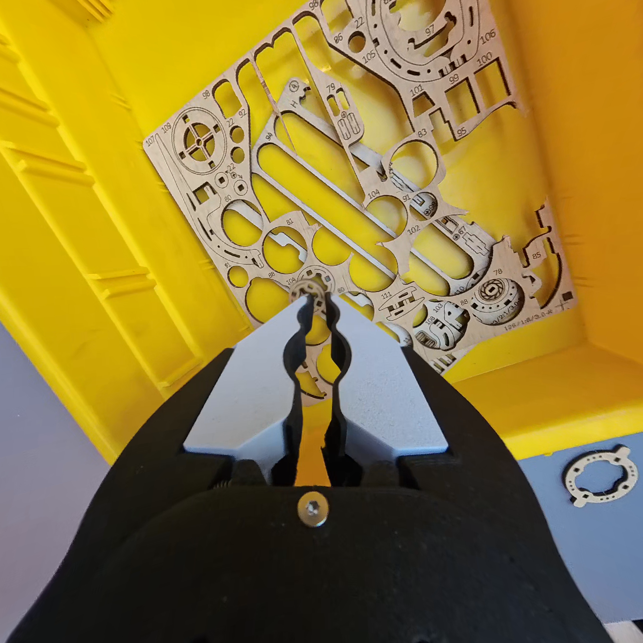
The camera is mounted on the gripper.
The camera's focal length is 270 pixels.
1. What is the direct line distance between the spot at pixel [105, 103] and the laser-cut plywood sheet seen at [348, 195], in mm?
126
2. Depth-wise, the spot at pixel [105, 103] or the spot at pixel [86, 213]: which comes first?
spot at pixel [86, 213]
3. What's the camera depth reading for the laser-cut plywood sheet seen at [348, 195], in mm?
144
4. please estimate depth for the spot at pixel [610, 29]
[mm]
89
5. I want to know how far the spot at pixel [579, 31] is from the camera. [mm]
97
6. Which object lies further away from the lens, the spot at pixel [394, 119] or the spot at pixel [316, 465]?
spot at pixel [316, 465]
7. Looking at this photo, what's the depth of the spot at pixel [172, 91], in mm?
142
